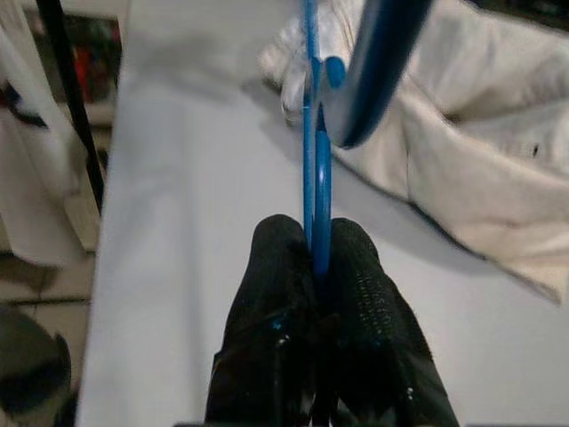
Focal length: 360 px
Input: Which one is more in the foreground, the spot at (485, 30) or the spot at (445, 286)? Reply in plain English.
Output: Of the spot at (485, 30) and the spot at (445, 286), the camera is closer to the spot at (445, 286).
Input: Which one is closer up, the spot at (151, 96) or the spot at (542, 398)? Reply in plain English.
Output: Between the spot at (542, 398) and the spot at (151, 96), the nearer to the camera turns out to be the spot at (542, 398).
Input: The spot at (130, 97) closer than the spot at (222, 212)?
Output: Nope
